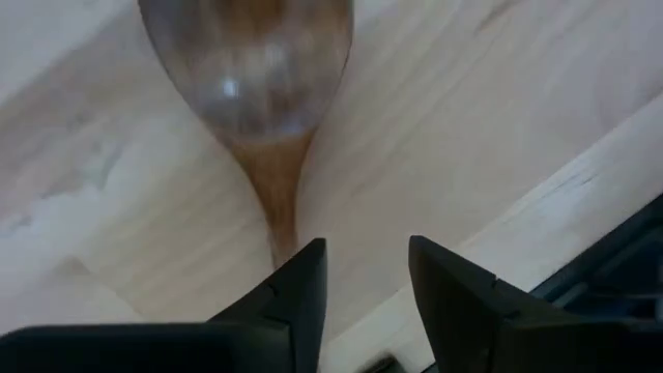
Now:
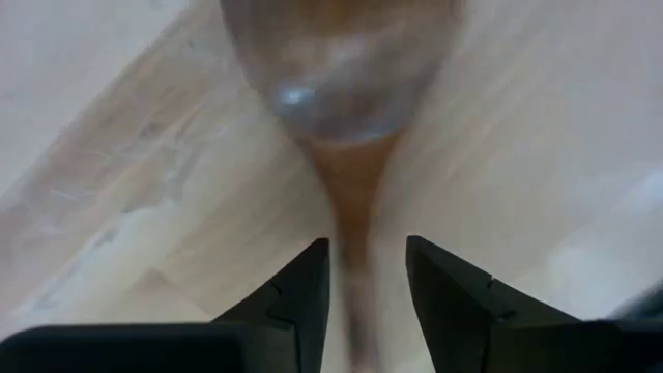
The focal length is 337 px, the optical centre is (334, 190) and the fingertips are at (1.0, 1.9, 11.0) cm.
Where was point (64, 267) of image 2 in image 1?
out of view
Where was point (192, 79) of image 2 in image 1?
[120, 76]
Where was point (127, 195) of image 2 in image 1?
[48, 181]
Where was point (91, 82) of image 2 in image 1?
[16, 71]
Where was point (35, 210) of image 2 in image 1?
out of view
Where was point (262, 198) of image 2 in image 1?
[186, 190]
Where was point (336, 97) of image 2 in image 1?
[254, 101]
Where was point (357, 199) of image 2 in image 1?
[279, 192]
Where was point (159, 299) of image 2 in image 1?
[75, 286]
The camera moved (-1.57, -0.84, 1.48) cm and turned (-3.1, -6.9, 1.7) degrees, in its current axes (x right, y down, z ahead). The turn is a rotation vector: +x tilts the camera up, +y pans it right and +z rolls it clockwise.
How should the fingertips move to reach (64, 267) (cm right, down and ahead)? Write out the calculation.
Same point in image 1: out of view, so can't triangulate
Depth ≈ 11.8 cm
Right of the camera ≈ -9.6 cm
Down from the camera ≈ 2.8 cm
Offset = (right, down, depth) − fingertips = (-9.6, 2.8, 11.8) − (1.0, 1.9, 11.0) = (-10.6, 0.9, 0.8) cm
Between the fingers? no
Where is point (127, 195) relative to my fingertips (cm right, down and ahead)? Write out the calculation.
Same point in image 1: (48, 181)
Lens distortion: small
Without the rotation = (48, 181) rotated by (3.1, 6.9, -1.7) degrees = (111, 171)
Shift in y = 171 − 195 = -24 px
Pixels from centre = 171 − 190 = -19 px
Depth = (focal length × move down − pixels from centre × move ahead) ÷ shift = (337 × (-0.84) − (-19) × 1.48) ÷ (-24) = (-283.08 − (-28.12)) ÷ (-24) = -254.96 ÷ (-24) = 10.6 cm
Right of the camera = (x − centre x) × depth ÷ focal length = (127 − 334) × 10.6 ÷ 337 = -6.5 cm
Down from the camera = (y − centre y) × depth ÷ focal length = (195 − 190) × 10.6 ÷ 337 = 0.2 cm
Offset = (right, down, depth) − fingertips = (-6.5, 0.2, 10.6) − (1.0, 1.9, 11.0) = (-7.5, -1.7, -0.4) cm
Between the fingers? no
